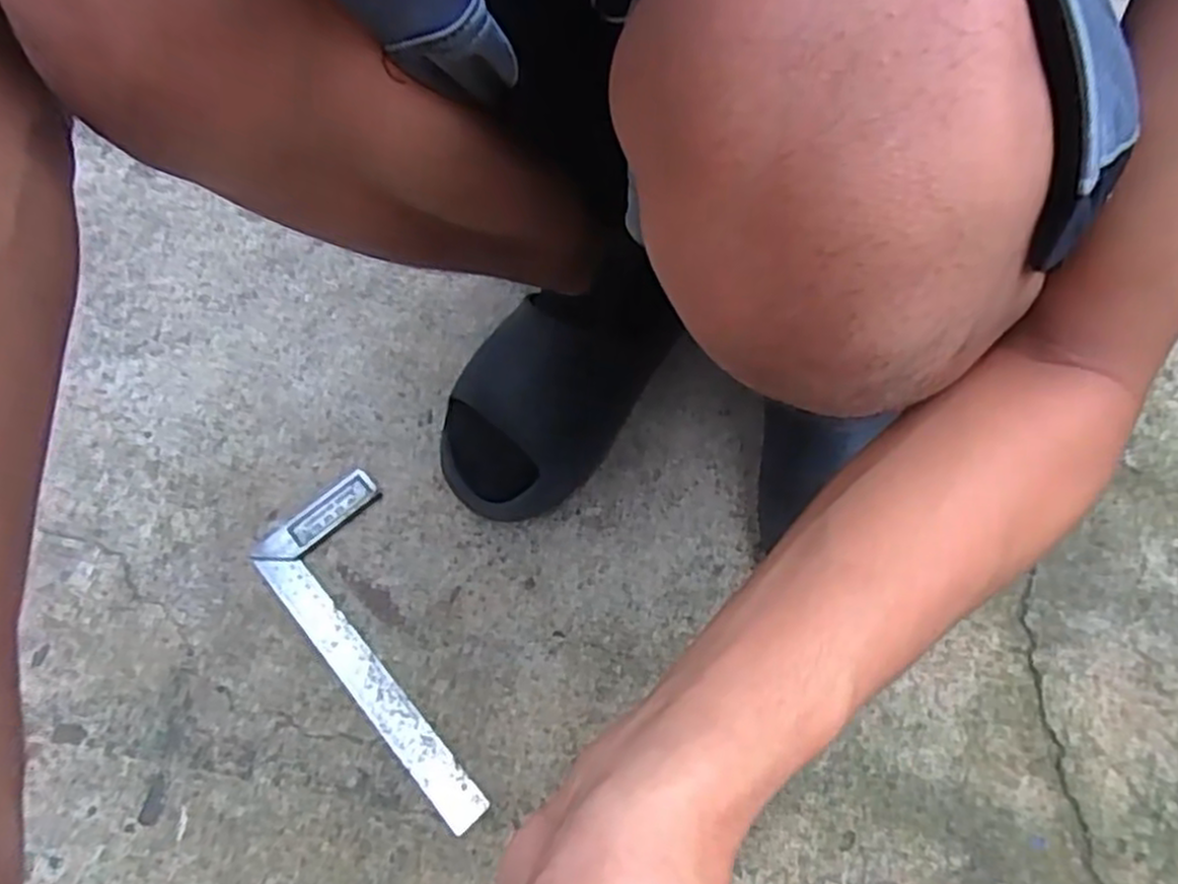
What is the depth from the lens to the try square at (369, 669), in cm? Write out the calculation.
Edge pixels: (281, 523), (489, 803)
Real span across the line of sight ≈ 24.0 cm
Span in the image = √((489 − 281)² + (803 − 523)²) = 349 px
Focal length ≈ 780 px
Depth = focal length × real span / span in the image = 780 × 24.0 / 349 = 53.6 cm
